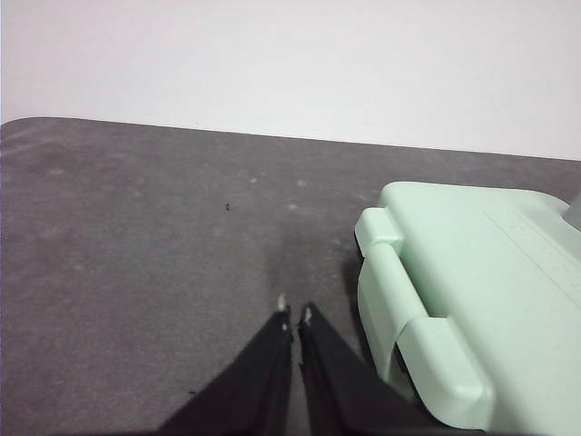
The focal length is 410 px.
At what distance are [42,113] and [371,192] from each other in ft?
1.75

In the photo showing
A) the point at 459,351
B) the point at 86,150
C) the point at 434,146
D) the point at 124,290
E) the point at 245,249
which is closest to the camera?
the point at 459,351

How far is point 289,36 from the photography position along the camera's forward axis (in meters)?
0.63

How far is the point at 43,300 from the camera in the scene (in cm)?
30.6

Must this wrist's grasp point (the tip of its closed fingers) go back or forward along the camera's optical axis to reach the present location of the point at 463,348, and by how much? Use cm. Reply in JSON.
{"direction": "forward", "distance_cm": 7.5}

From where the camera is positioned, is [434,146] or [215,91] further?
[434,146]

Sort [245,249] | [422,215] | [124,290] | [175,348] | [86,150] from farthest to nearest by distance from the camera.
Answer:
[86,150] → [245,249] → [124,290] → [422,215] → [175,348]

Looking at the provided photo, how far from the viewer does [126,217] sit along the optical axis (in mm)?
418

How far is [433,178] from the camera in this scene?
616 mm

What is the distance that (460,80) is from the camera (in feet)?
2.27

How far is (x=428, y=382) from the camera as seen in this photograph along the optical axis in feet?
0.63

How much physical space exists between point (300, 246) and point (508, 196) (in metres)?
0.19

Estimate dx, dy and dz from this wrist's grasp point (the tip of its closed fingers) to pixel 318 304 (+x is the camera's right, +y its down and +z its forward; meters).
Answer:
(0.016, 0.041, 0.213)

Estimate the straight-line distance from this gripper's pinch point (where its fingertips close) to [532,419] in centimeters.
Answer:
11.1

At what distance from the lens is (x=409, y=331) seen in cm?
21.6

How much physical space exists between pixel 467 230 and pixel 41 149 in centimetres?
53.3

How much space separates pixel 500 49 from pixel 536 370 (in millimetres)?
636

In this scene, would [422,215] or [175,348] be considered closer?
[175,348]

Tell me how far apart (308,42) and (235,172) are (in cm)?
24.8

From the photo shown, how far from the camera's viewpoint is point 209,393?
0.08 m

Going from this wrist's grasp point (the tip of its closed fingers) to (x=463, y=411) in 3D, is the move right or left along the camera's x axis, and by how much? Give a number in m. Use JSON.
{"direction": "right", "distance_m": 0.071}

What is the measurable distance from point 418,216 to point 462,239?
0.04m

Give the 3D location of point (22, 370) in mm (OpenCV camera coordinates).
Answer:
(-168, 93, 252)

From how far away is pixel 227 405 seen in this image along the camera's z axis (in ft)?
0.24

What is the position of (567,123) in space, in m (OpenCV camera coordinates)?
(0.488, -0.172, 0.747)

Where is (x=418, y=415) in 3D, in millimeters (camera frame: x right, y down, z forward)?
(20, 33, 69)
